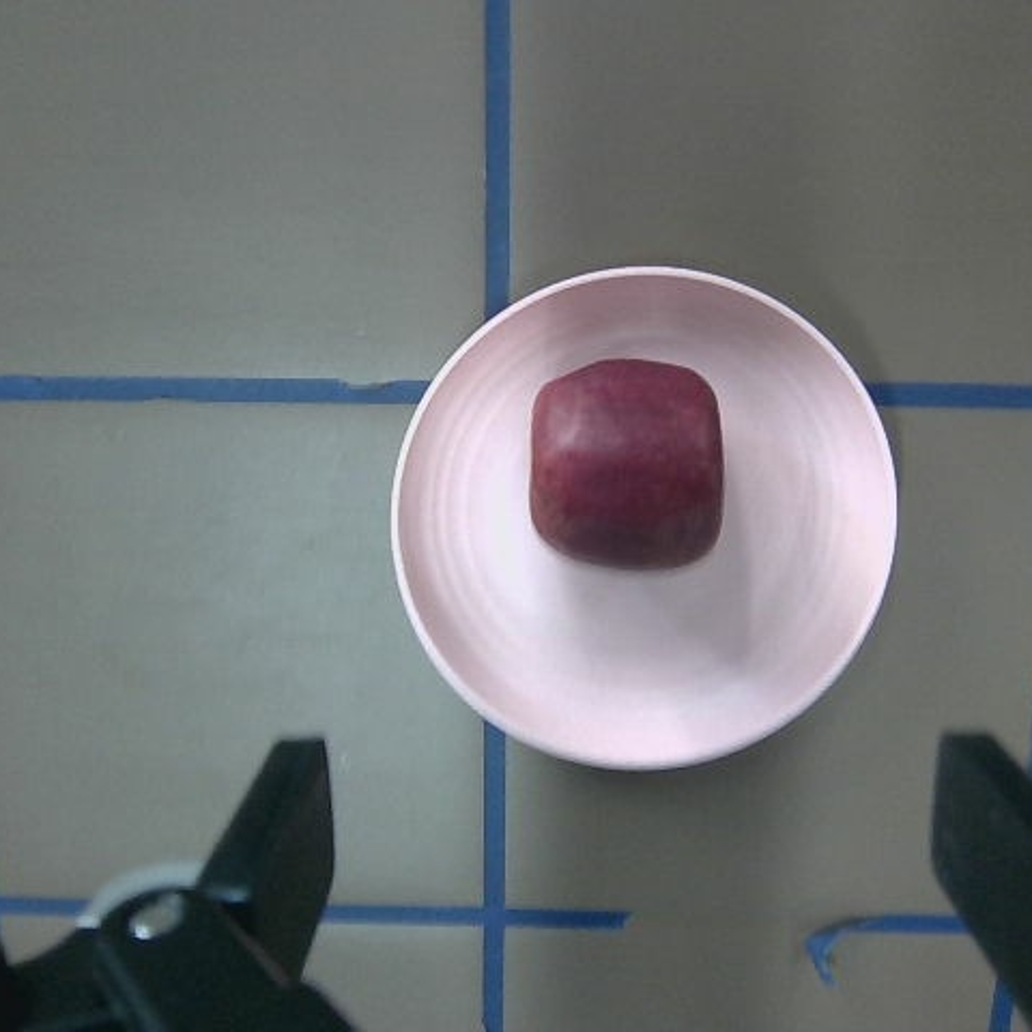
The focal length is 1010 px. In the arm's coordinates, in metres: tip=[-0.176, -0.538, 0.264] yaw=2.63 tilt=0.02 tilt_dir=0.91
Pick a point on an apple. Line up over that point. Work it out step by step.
Apple: pixel (628, 467)
Spot straight below the gripper: (605, 506)
Offset right in the picture ~ 0.007 m
Offset up in the picture ~ 0.013 m
Picture right, in the arm's axes = (cos(yaw), sin(yaw)) = (cos(2.63), sin(2.63)) = (-0.872, 0.490)
Picture up, in the arm's axes = (-sin(yaw), cos(yaw)) = (-0.490, -0.872)
Move = offset right * picture right + offset up * picture up = 0.007 * (-0.872, 0.490) + 0.013 * (-0.490, -0.872) = (-0.012, -0.008) m
Goal = tip + move = (-0.176, -0.538) + (-0.012, -0.008) = (-0.188, -0.546) m
Distance to move = sqrt((-0.012)**2 + (-0.008)**2) = 0.014 m
Lined up to begin with (within 0.02 m)? 0.014 < 0.02, so yes
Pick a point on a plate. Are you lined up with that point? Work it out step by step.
Plate: pixel (609, 667)
Spot straight below the gripper: (605, 506)
Offset right in the picture ~ 0.002 m
Offset up in the picture ~ -0.088 m
Picture right, in the arm's axes = (cos(yaw), sin(yaw)) = (cos(2.63), sin(2.63)) = (-0.872, 0.490)
Picture up, in the arm's axes = (-sin(yaw), cos(yaw)) = (-0.490, -0.872)
Move = offset right * picture right + offset up * picture up = 0.002 * (-0.872, 0.490) + (-0.088) * (-0.490, -0.872) = (0.041, 0.078) m
Goal = tip + move = (-0.176, -0.538) + (0.041, 0.078) = (-0.135, -0.460) m
Distance to move = sqrt(0.041**2 + 0.078**2) = 0.088 m
Lined up (within 0.02 m)? 0.088 >= 0.02, so no
